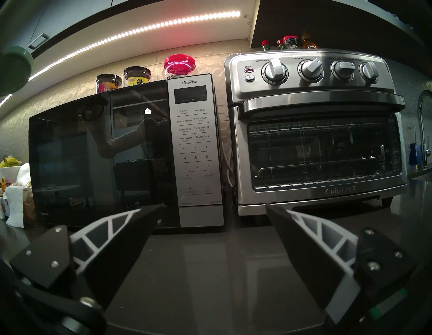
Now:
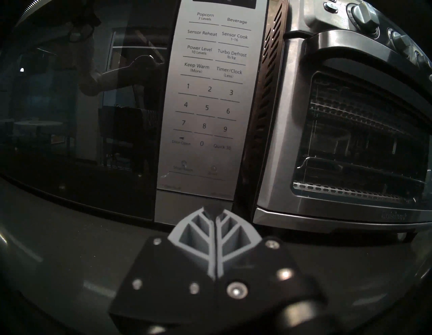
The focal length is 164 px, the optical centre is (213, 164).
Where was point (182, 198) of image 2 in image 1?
[194, 209]
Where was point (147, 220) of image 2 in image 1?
[176, 227]
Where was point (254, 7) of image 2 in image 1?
[206, 99]
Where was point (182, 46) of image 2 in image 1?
[176, 130]
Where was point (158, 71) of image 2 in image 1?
[167, 145]
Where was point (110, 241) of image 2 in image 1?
[157, 243]
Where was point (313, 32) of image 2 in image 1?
[242, 100]
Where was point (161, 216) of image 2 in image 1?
[184, 223]
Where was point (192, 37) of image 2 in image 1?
[180, 124]
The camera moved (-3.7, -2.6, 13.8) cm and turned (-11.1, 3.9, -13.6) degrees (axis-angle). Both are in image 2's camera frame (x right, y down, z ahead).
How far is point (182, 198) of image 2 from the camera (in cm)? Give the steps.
In image 1: (194, 209)
Lens distortion: small
Corrected for the turn = (194, 209) rotated by (11.1, -3.9, 13.6) degrees = (177, 170)
Parallax in y = 170 - 198 = -28 px
Pixels from centre = 170 - 164 = 6 px
Depth = (focal length * move down - pixels from centre * move ahead) / parallax = (164 * (-2.6) - 6 * 13.8) / (-28) = (-426.4 - 82.8) / (-28) = -509.2 / (-28) = 18.2 cm
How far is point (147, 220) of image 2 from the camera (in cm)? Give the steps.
In image 1: (176, 227)
Lens distortion: small
Corrected for the turn = (176, 227) rotated by (11.1, -3.9, 13.6) degrees = (156, 183)
Parallax in y = 183 - 220 = -37 px
Pixels from centre = 183 - 164 = 19 px
Depth = (focal length * move down - pixels from centre * move ahead) / parallax = (164 * (-2.6) - 19 * 13.8) / (-37) = (-426.4 - 262.2) / (-37) = -688.6 / (-37) = 18.6 cm
